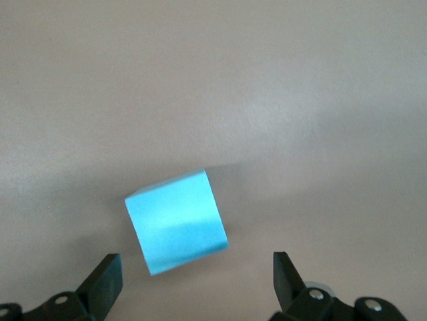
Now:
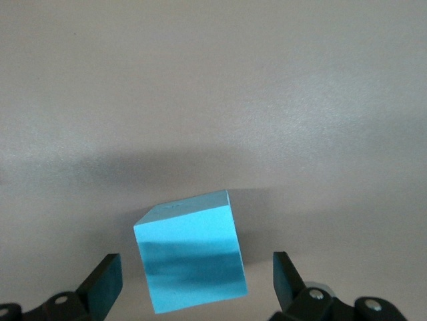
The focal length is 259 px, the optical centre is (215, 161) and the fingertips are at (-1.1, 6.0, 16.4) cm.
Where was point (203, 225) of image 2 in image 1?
[186, 194]
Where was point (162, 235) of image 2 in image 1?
[151, 205]
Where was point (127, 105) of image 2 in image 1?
[105, 101]
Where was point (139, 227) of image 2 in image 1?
[129, 200]
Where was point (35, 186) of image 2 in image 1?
[24, 184]
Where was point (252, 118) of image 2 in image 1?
[218, 103]
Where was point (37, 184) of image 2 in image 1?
[25, 182]
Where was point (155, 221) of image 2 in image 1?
[144, 193]
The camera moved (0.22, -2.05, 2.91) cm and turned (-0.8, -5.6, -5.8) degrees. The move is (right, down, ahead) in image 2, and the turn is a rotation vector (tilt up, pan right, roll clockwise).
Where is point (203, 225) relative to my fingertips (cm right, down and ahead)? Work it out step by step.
Match in image 1: (186, 194)
Lens distortion: small
Without the rotation = (186, 194) rotated by (0.8, 5.6, 5.8) degrees = (208, 188)
Disparity in y = 188 - 225 = -37 px
Pixels from centre = 188 - 161 = 27 px
Depth = (focal length × move down - pixels from centre × move ahead) / disparity = (259 × (-2.05) - 27 × 2.91) / (-37) = (-530.95 - 78.57) / (-37) = -609.52 / (-37) = 16.5 cm
Right of the camera = (x - centre x) × depth / focal length = (203 - 215) × 16.5 / 259 = -0.8 cm
Down from the camera = (y - centre y) × depth / focal length = (225 - 161) × 16.5 / 259 = 4.1 cm
From the fingertips = (right, down, depth) - fingertips = (-0.8, 4.1, 16.5) - (-1.1, 6.0, 16.4) = (0.3, -1.9, 0.1) cm
Would the fingertips close on that exact spot? no
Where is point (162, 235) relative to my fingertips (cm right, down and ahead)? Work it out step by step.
Match in image 1: (151, 205)
Lens distortion: small
Without the rotation = (151, 205) rotated by (0.8, 5.6, 5.8) degrees = (174, 195)
Disparity in y = 195 - 235 = -40 px
Pixels from centre = 195 - 161 = 34 px
Depth = (focal length × move down - pixels from centre × move ahead) / disparity = (259 × (-2.05) - 34 × 2.91) / (-40) = (-530.95 - 98.94) / (-40) = -629.89 / (-40) = 15.7 cm
Right of the camera = (x - centre x) × depth / focal length = (162 - 215) × 15.7 / 259 = -3.2 cm
Down from the camera = (y - centre y) × depth / focal length = (235 - 161) × 15.7 / 259 = 4.5 cm
From the fingertips = (right, down, depth) - fingertips = (-3.2, 4.5, 15.7) - (-1.1, 6.0, 16.4) = (-2.1, -1.5, -0.7) cm
Would the fingertips close on that exact spot? maybe
